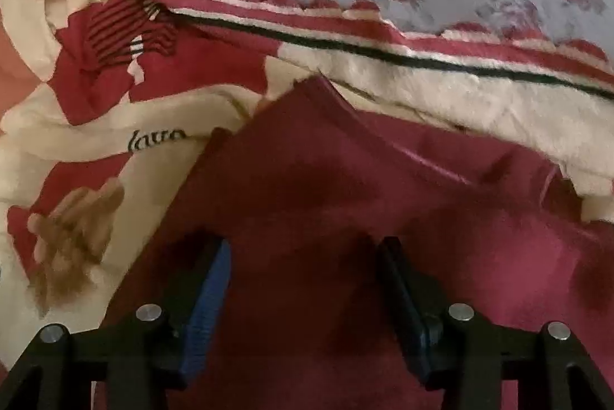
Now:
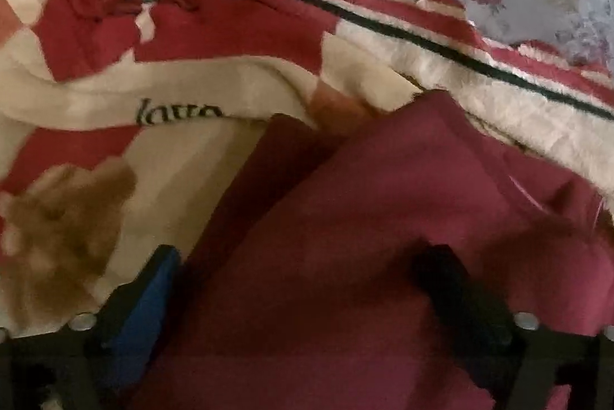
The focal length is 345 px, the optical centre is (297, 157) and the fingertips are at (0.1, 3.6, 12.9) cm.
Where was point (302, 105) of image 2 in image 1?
[244, 120]
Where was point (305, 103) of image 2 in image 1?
[247, 118]
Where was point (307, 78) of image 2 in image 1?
[252, 98]
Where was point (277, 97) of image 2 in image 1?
[227, 117]
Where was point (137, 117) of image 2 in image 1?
[129, 146]
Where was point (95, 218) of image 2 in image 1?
[96, 225]
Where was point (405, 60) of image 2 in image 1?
[337, 68]
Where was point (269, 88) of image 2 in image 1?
[223, 110]
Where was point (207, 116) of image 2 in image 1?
[175, 139]
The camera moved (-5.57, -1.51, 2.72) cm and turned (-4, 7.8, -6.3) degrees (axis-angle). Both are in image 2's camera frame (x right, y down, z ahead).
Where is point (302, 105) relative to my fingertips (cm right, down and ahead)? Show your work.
Same point in image 1: (244, 120)
Lens distortion: small
Without the rotation = (244, 120) rotated by (4, -7.8, 6.3) degrees = (200, 85)
Disparity in x = 200 - 302 = -102 px
Pixels from centre = 200 - 297 = -97 px
Depth = (focal length · move right - pixels from centre · move ahead) / disparity = (345 · (-5.57) - (-97) · 2.72) / (-102) = (-1921.65 - (-263.84)) / (-102) = -1657.81 / (-102) = 16.3 cm
Right of the camera = (x - centre x) · depth / focal length = (302 - 297) · 16.3 / 345 = 0.2 cm
Down from the camera = (y - centre y) · depth / focal length = (105 - 157) · 16.3 / 345 = -2.5 cm
From the fingertips = (right, down, depth) - fingertips = (0.2, -2.5, 16.3) - (0.1, 3.6, 12.9) = (0.1, -6.1, 3.4) cm
Is that point where the fingertips would close? no
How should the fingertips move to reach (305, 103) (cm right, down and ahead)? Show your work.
Same point in image 1: (247, 118)
Lens distortion: small
Without the rotation = (247, 118) rotated by (4, -7.8, 6.3) degrees = (203, 84)
Disparity in x = 203 - 305 = -102 px
Pixels from centre = 203 - 297 = -94 px
Depth = (focal length · move right - pixels from centre · move ahead) / disparity = (345 · (-5.57) - (-94) · 2.72) / (-102) = (-1921.65 - (-255.68)) / (-102) = -1665.97 / (-102) = 16.3 cm
Right of the camera = (x - centre x) · depth / focal length = (305 - 297) · 16.3 / 345 = 0.4 cm
Down from the camera = (y - centre y) · depth / focal length = (103 - 157) · 16.3 / 345 = -2.6 cm
From the fingertips = (right, down, depth) - fingertips = (0.4, -2.6, 16.3) - (0.1, 3.6, 12.9) = (0.3, -6.2, 3.4) cm
Is that point where the fingertips would close? no
